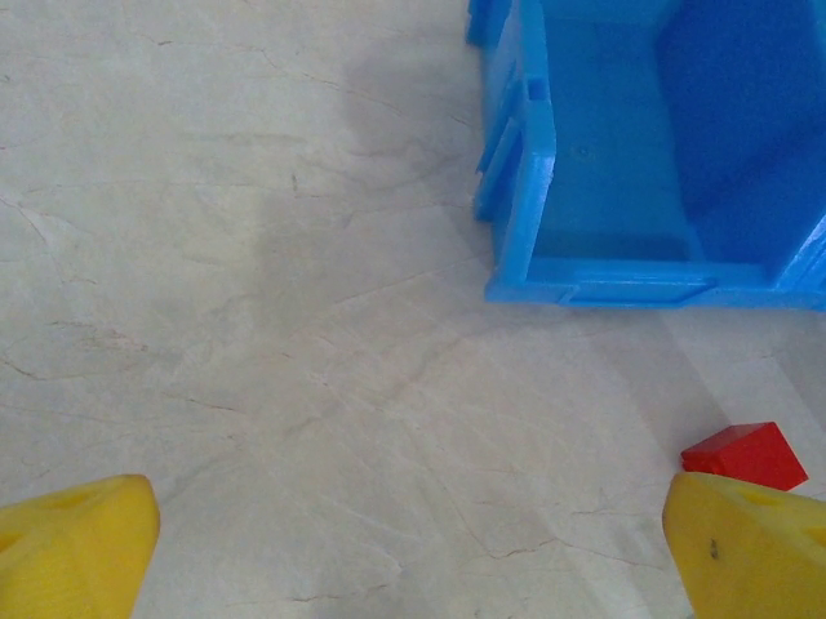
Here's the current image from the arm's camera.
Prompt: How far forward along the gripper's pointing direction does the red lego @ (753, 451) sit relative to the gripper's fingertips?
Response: 0.130 metres

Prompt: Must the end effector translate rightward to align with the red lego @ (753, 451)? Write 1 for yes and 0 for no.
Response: 1

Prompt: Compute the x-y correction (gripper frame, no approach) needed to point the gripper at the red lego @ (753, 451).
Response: right: 0.177 metres, down: 0.104 metres

